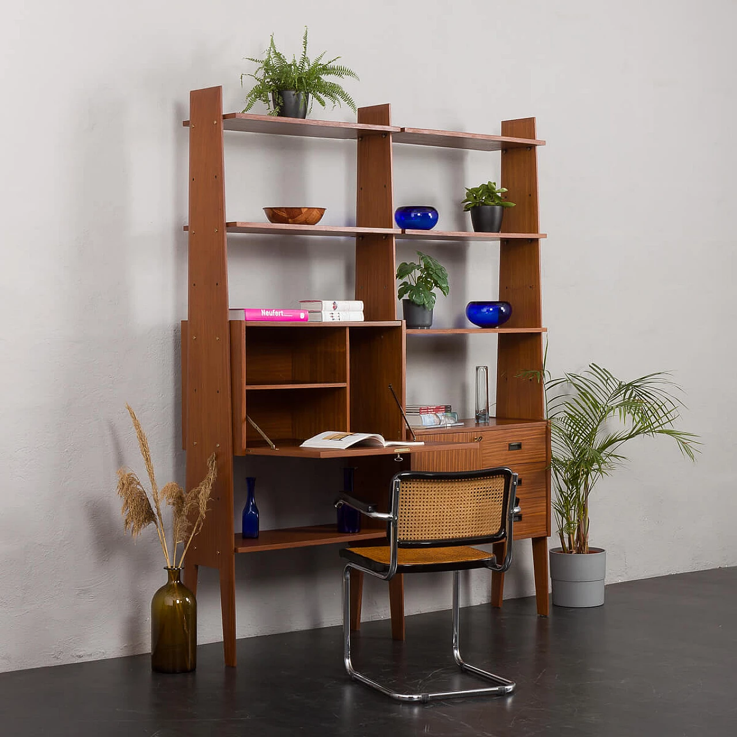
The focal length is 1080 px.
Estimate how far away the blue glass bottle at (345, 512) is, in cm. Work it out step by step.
Edges: (348, 466), (348, 533)
Real size ≈ 30.4 cm
Size in pixels = 533 - 466 = 67 px
Depth = focal length * real size / size in pixels = 1080 * 30.4 / 67 = 490.0 cm
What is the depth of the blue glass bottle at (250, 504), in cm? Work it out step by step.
Edges: (250, 476), (250, 539)
Real size ≈ 27.6 cm
Size in pixels = 539 - 476 = 63 px
Depth = focal length * real size / size in pixels = 1080 * 27.6 / 63 = 473.1 cm
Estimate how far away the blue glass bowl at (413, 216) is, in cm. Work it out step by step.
Edges: (394, 217), (438, 217)
Real size ≈ 21.4 cm
Size in pixels = 438 - 394 = 44 px
Depth = focal length * real size / size in pixels = 1080 * 21.4 / 44 = 525.3 cm
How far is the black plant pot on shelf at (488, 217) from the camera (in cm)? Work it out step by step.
Edges: (468, 211), (504, 211)
Real size ≈ 17.9 cm
Size in pixels = 504 - 468 = 36 px
Depth = focal length * real size / size in pixels = 1080 * 17.9 / 36 = 537.0 cm
